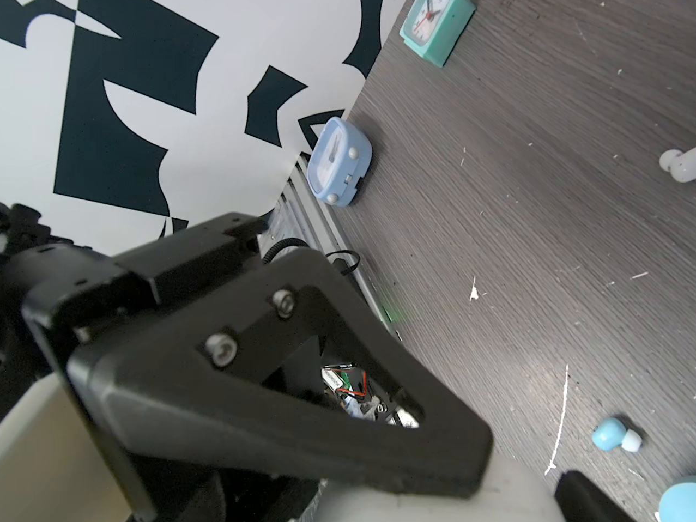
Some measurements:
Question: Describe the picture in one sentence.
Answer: A black gripper reaches over a grey-brown wood-grain surface with two small clocks and a few small blue and white items, beside a black-and-white patterned panel.

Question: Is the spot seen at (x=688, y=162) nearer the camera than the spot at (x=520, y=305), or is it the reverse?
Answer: I'd say the spot seen at (x=688, y=162).

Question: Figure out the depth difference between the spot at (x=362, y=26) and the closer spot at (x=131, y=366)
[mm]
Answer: The spot at (x=362, y=26) sits 454 mm further back.

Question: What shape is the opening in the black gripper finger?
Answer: Roughly triangular

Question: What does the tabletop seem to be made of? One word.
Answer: Wood

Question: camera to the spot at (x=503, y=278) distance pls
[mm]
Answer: Maybe 298 mm.

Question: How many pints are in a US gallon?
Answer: There are 8 pints in a US gallon.

